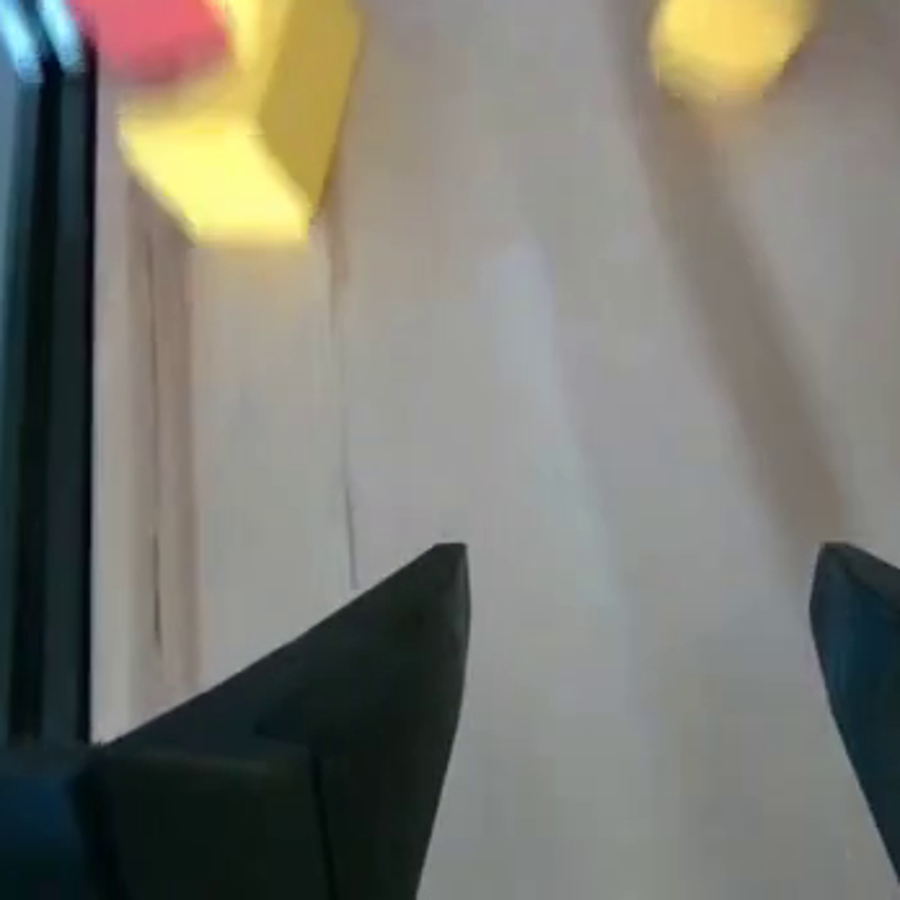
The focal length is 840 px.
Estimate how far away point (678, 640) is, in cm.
13.4
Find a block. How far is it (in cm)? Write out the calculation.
Position in the image: (738, 11)
Endpoints: (653, 34), (805, 34)
Apparent size = 805 − 653 = 152 px
Physical size ≈ 3.1 cm
Distance = focal length × physical size / apparent size = 840 × 3.1 / 152 = 17.1 cm
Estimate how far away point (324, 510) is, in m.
0.152
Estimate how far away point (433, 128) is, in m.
0.180
